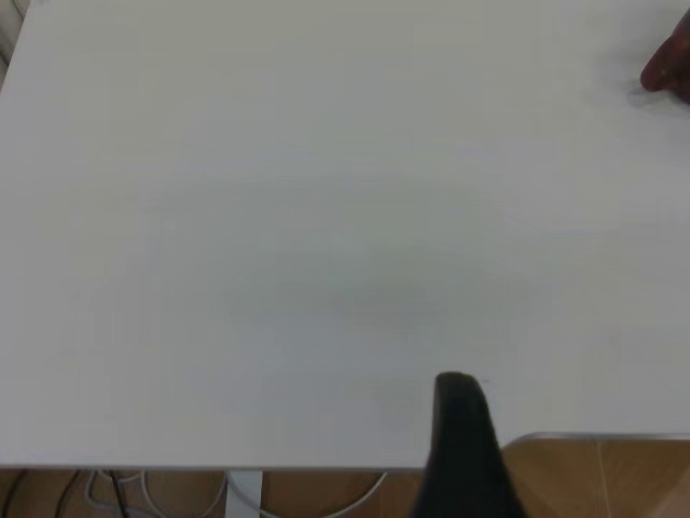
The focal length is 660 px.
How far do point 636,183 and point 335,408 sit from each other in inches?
11.97

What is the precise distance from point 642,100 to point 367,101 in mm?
238

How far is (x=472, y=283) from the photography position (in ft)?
1.644

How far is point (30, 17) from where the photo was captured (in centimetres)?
62.8

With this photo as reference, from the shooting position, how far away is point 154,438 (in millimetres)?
451

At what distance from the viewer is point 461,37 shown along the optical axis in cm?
61.3

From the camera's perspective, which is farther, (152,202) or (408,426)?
(152,202)

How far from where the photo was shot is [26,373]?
47.2cm

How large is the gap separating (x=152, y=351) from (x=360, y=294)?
0.157m

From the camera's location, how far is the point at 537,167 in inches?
21.58

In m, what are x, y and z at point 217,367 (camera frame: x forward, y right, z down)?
(0.473, -0.096, 0.072)

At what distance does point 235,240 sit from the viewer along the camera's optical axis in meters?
0.519

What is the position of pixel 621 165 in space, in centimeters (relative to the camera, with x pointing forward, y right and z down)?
(54.8, 22.1, -8.3)

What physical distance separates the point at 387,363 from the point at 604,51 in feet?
1.175

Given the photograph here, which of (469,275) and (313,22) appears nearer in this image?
(469,275)

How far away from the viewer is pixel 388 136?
56.3 cm

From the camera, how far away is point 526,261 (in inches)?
20.05

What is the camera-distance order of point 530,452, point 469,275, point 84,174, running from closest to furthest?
point 469,275, point 84,174, point 530,452

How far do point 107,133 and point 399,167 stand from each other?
0.820 feet

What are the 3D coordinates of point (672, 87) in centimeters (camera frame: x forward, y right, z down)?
(56.6, 27.1, -15.2)

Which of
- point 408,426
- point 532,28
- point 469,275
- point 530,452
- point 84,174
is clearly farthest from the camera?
point 530,452

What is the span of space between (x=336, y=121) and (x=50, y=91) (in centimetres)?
25.5

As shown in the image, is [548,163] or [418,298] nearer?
[418,298]
